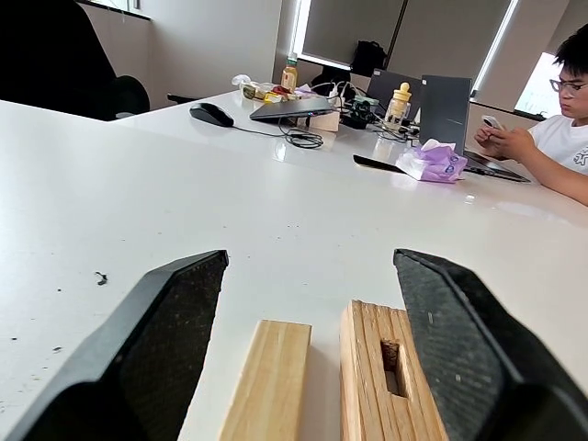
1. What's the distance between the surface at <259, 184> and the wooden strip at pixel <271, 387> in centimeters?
roughly 28.1cm
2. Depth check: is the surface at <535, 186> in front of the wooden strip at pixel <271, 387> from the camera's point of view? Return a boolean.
false
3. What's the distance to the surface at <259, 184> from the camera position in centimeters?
roughly 36.9cm
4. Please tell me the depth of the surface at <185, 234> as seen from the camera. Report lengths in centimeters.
roughly 24.3cm
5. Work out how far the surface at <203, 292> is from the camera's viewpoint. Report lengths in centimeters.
roughly 8.2cm
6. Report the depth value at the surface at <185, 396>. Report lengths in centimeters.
roughly 7.0cm
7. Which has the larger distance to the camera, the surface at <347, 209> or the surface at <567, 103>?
the surface at <567, 103>
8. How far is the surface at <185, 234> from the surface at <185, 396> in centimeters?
roughly 19.3cm
